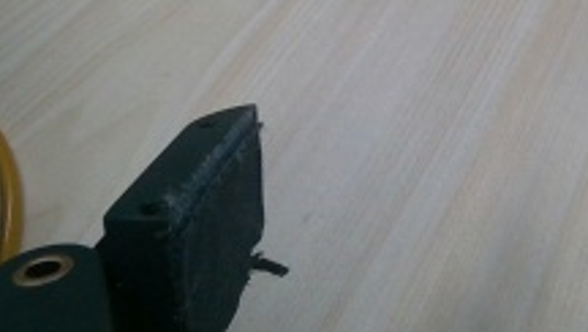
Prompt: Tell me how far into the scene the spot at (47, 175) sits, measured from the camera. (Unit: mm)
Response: around 194 millimeters

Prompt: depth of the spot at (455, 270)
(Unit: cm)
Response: around 15.4 centimeters

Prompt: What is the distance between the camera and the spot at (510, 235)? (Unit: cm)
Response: around 15.6 centimeters

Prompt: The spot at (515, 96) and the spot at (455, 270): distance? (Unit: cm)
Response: around 6.2 centimeters

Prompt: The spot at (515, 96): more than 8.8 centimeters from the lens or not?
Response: yes

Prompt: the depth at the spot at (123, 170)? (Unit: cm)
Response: around 19.0 centimeters

